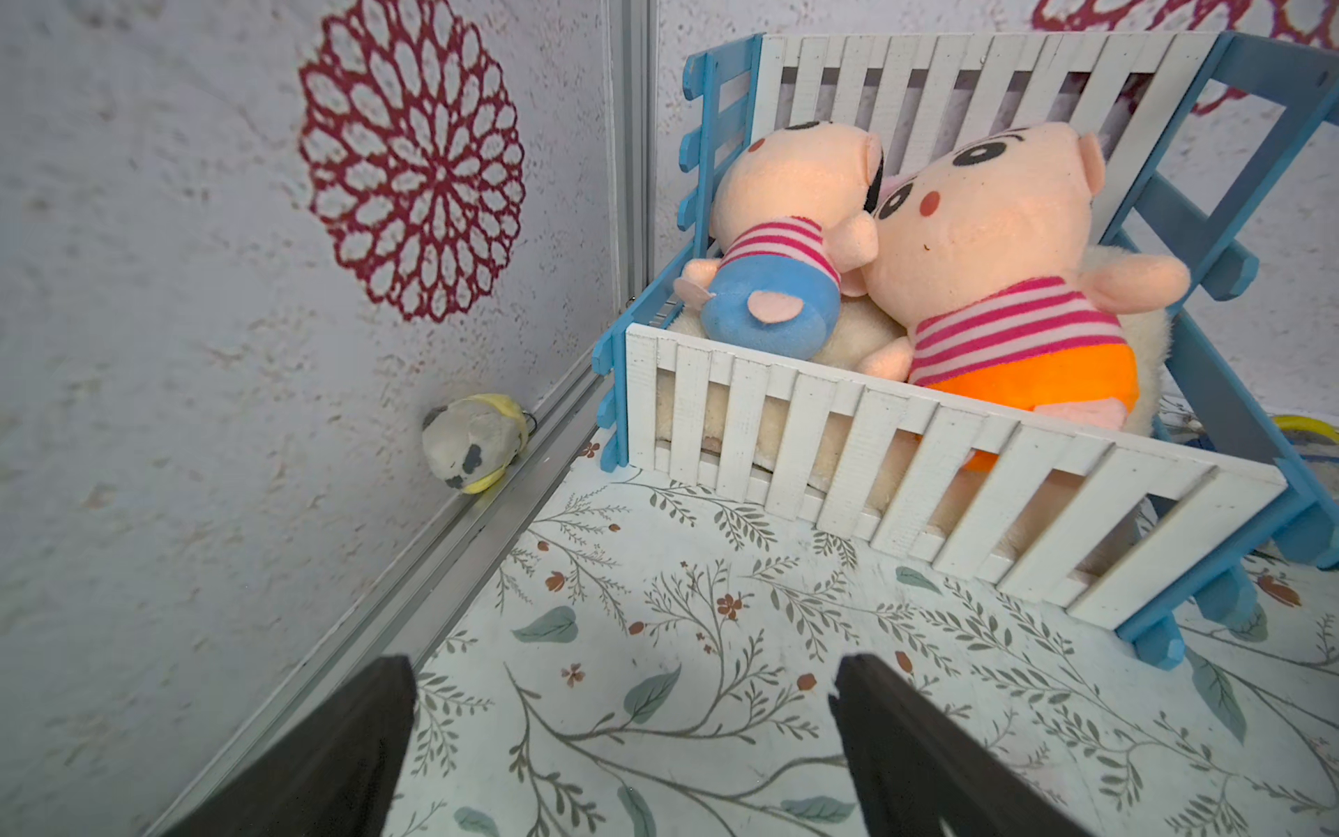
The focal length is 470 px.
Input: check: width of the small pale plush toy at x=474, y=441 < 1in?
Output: no
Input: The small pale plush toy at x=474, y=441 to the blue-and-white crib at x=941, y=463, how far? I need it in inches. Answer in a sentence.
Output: They're about 10.8in apart.
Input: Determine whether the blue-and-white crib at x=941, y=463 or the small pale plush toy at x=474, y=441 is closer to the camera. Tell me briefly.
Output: The blue-and-white crib, it seems.
